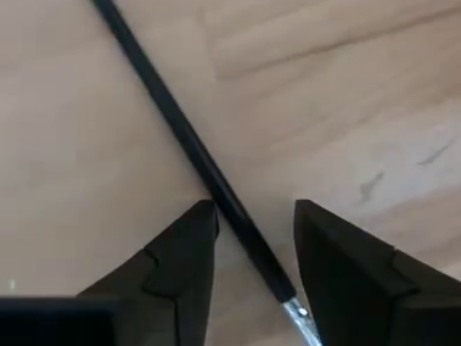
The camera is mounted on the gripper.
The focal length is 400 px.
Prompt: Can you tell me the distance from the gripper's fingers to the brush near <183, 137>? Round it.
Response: 3 cm

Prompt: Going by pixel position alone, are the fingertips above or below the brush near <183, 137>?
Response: below

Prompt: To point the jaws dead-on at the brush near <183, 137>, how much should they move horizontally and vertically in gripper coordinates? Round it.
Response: 2 cm left, 2 cm up

